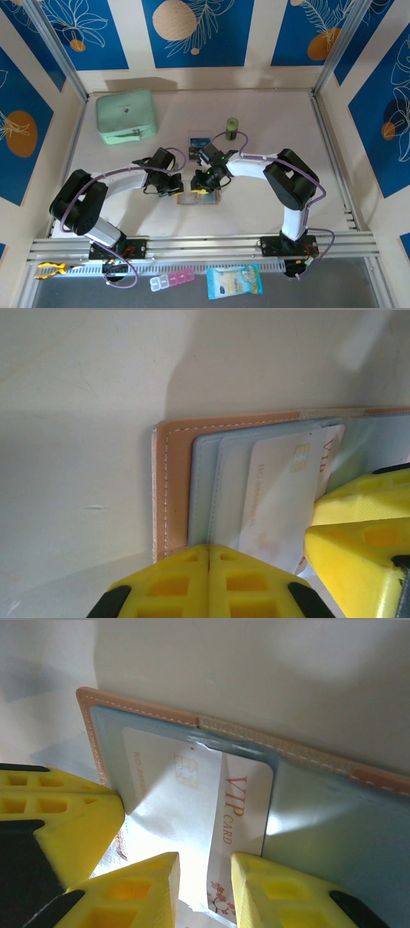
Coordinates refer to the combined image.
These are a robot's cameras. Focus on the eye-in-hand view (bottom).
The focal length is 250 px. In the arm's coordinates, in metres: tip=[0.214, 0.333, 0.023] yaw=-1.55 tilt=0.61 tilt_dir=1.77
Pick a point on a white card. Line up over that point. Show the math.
White card: pixel (191, 787)
Where the gripper would land: (217, 852)
Error right in the picture ≈ -0.011 m
Error up in the picture ≈ 0.026 m
Picture right, in the arm's axes = (cos(yaw), sin(yaw)) = (cos(-1.55), sin(-1.55)) = (0.021, -1.000)
Picture up, in the arm's axes = (-sin(yaw), cos(yaw)) = (1.000, 0.021)
Move = error right · picture right + error up · picture up = -0.011 · (0.021, -1.000) + 0.026 · (1.000, 0.021) = (0.026, 0.012) m
Goal = tip + move = (0.214, 0.333) + (0.026, 0.012) = (0.240, 0.345) m
Distance to move = √(0.026² + 0.012²) = 0.029 m
Lined up before moving (within 0.02 m)? 0.029 ≥ 0.02, so no
